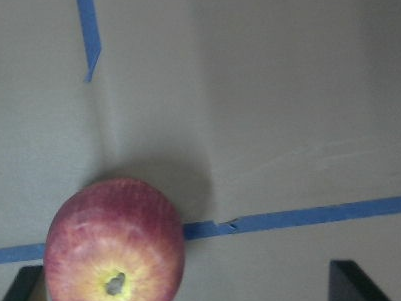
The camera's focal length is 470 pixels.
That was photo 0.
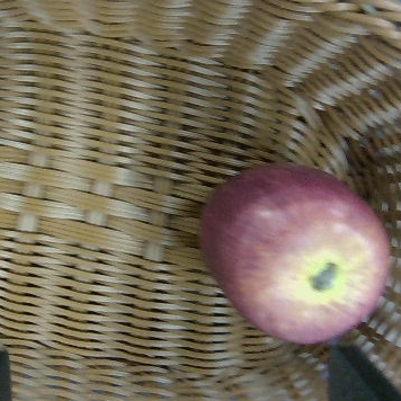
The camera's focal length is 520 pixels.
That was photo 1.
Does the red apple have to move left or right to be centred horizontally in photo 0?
Right
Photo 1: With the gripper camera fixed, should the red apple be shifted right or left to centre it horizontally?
Left
